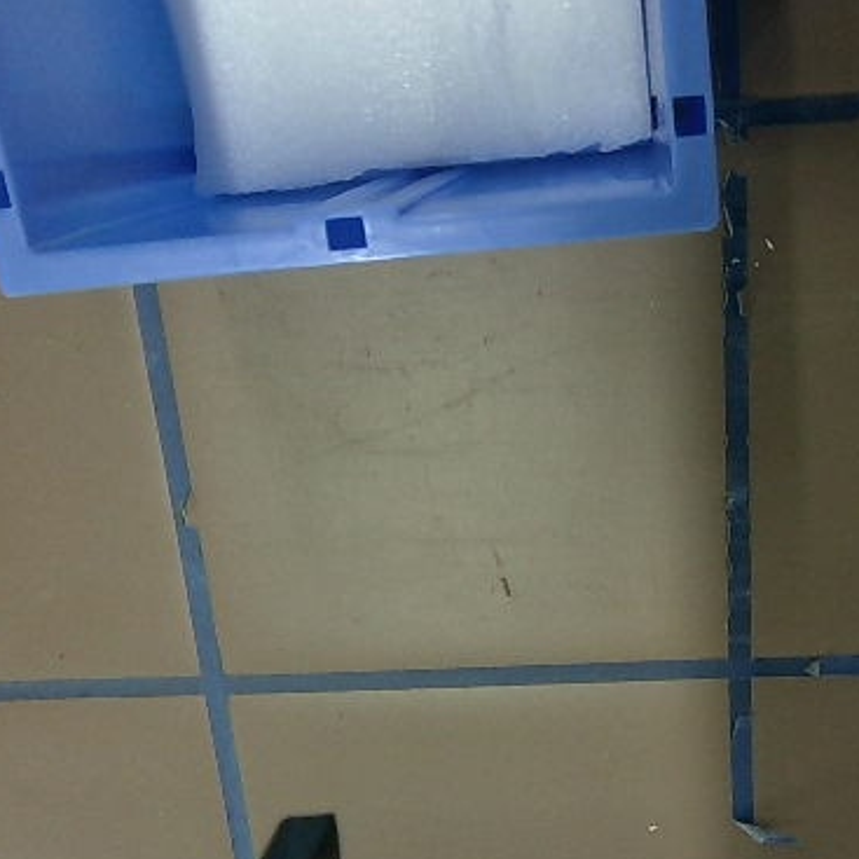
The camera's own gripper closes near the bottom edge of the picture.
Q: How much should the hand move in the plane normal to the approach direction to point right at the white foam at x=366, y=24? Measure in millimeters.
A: 88 mm left, 179 mm up.
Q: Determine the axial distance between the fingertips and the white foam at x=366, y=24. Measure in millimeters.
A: 238 mm.
